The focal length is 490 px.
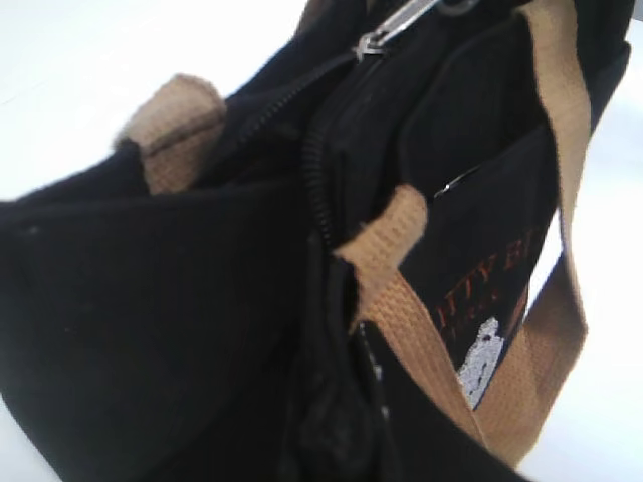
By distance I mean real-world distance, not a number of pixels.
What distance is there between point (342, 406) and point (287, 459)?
15 millimetres

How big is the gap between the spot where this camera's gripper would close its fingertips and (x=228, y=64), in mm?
319

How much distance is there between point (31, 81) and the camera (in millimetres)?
361

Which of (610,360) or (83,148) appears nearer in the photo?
(610,360)

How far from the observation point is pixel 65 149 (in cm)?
32.7

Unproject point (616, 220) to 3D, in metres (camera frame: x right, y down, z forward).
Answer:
(0.155, -0.004, 0.265)

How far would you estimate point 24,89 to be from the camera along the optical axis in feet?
1.166

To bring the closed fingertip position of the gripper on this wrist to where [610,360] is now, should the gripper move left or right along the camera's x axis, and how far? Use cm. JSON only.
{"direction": "right", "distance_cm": 12.4}

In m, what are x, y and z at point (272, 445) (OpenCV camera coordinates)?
(-0.007, 0.030, 0.069)

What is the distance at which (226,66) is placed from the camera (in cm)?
38.5

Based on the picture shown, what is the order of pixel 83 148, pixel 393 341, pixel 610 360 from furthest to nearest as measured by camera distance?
pixel 83 148 > pixel 610 360 > pixel 393 341

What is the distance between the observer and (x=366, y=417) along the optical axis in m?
0.077

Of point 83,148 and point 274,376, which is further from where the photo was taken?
point 83,148

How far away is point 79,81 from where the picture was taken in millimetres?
364

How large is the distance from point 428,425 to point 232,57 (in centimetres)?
36.6

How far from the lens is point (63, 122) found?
0.340m

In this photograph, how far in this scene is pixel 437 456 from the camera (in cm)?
6.7

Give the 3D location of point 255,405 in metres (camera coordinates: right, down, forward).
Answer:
(-0.011, 0.029, 0.081)

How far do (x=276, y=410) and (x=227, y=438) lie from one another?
0.010 metres

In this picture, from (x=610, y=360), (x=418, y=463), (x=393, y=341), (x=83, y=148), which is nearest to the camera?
(x=418, y=463)

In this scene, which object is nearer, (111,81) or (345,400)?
(345,400)

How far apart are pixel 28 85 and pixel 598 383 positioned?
1.309 ft

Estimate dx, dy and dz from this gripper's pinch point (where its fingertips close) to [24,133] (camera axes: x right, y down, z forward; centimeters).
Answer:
(-20.2, -9.5, 21.2)

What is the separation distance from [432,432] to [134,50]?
0.391 meters

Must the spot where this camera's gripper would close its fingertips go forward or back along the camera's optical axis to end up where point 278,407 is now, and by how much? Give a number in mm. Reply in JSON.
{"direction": "back", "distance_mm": 40}

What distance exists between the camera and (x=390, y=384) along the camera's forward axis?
0.086 meters
